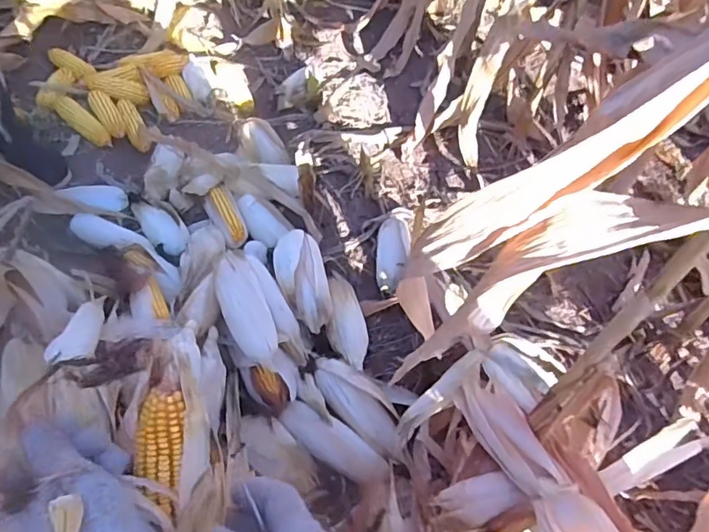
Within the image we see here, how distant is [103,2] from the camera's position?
152.8cm

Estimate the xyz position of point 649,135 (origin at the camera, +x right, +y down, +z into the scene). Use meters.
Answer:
(0.153, -0.068, 0.292)

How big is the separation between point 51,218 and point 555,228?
1055 millimetres

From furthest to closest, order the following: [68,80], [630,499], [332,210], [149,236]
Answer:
[68,80], [332,210], [149,236], [630,499]

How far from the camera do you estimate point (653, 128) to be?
291 mm

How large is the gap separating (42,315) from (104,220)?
317 millimetres

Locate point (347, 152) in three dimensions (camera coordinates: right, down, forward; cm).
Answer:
(-2.0, -28.0, 133.5)

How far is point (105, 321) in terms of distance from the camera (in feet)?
2.772

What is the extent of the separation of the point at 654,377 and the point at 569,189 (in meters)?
0.931

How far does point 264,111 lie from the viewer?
144.0 centimetres

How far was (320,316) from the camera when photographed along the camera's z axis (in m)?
0.925

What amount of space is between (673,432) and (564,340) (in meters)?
0.310

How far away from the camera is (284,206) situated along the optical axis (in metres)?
1.127

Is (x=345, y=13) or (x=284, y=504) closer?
(x=284, y=504)

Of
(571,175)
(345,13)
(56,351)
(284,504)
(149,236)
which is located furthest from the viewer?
(345,13)

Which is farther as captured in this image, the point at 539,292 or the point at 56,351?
the point at 539,292

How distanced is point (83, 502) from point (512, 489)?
60.0 centimetres

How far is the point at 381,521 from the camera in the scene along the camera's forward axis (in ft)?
2.205

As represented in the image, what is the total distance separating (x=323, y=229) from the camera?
1143 millimetres

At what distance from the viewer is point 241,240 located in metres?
1.071

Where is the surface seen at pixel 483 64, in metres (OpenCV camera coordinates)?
(0.272, -0.429, 1.165)

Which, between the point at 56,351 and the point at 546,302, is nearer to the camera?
the point at 56,351

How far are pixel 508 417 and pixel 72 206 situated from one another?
906 millimetres
